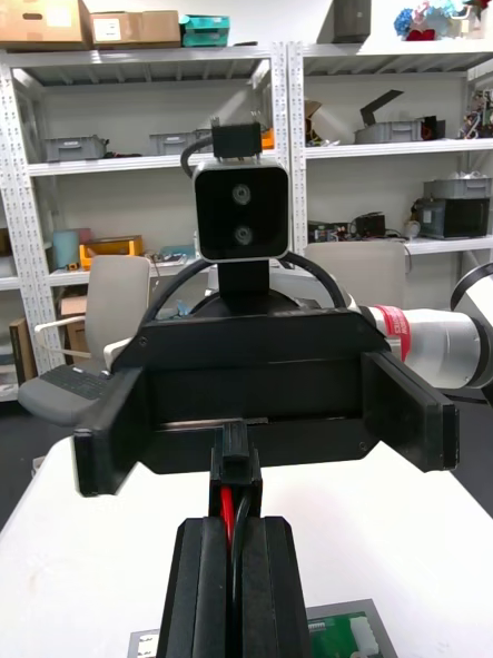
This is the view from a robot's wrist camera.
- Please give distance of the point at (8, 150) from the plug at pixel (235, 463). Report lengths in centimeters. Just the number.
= 265
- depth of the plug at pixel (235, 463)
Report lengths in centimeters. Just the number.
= 12
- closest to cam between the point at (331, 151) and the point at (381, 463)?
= point at (381, 463)
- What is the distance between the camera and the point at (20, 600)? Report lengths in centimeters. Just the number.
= 54
